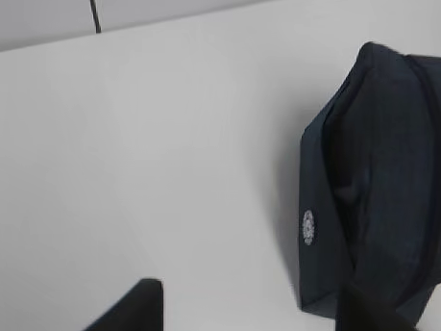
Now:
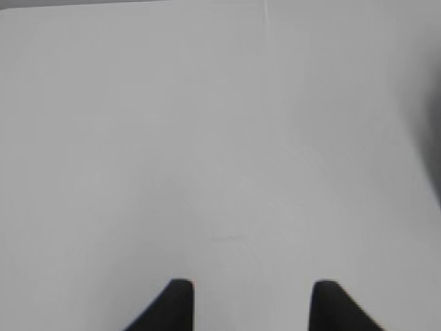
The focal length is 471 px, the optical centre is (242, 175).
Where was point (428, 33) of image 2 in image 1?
[268, 72]
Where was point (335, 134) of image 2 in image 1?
[194, 220]
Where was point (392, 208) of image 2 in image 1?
[252, 299]
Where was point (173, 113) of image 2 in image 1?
[21, 225]
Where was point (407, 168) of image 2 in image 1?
[262, 250]
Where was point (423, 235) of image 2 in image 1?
[280, 323]
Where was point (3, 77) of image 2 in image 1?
out of view
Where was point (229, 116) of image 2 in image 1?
[84, 219]
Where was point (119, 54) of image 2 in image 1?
out of view
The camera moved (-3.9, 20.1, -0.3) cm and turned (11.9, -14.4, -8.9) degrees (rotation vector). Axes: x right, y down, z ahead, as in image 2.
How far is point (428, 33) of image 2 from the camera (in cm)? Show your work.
In image 1: (268, 72)
Lens distortion: small
Without the rotation = (268, 72) rotated by (-11.9, 14.4, 8.9) degrees = (398, 184)
Disparity in y = 184 − 33 = 151 px
Pixels from centre = 184 − 175 = 9 px
Depth = (focal length × move down − pixels from centre × move ahead) ÷ disparity = (471 × 20.1 − 9 × (-0.3)) ÷ 151 = (9467.1 − (-2.7)) ÷ 151 = 9469.8 ÷ 151 = 62.7 cm
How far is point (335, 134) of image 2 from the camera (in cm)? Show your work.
In image 1: (194, 220)
Lens distortion: small
Without the rotation = (194, 220) rotated by (-11.9, 14.4, 8.9) degrees = (299, 324)
Disparity in y = 324 − 134 = 190 px
Pixels from centre = 324 − 175 = 149 px
Depth = (focal length × move down − pixels from centre × move ahead) ÷ disparity = (471 × 20.1 − 149 × (-0.3)) ÷ 190 = (9467.1 − (-44.7)) ÷ 190 = 9511.8 ÷ 190 = 50.1 cm
